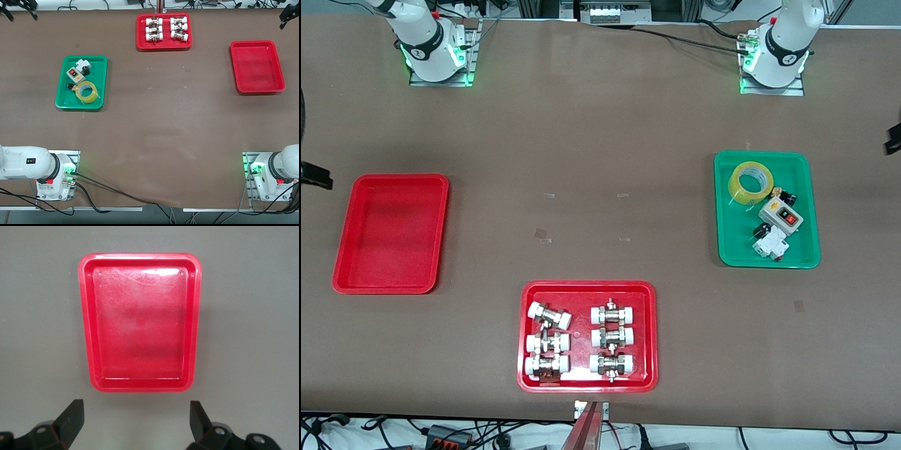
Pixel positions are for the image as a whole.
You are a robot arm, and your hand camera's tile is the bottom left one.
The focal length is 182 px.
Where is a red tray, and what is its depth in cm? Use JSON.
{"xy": [88, 318], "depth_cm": 41.3}
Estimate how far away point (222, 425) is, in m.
0.539
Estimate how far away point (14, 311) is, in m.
0.438
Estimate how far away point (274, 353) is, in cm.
47.1
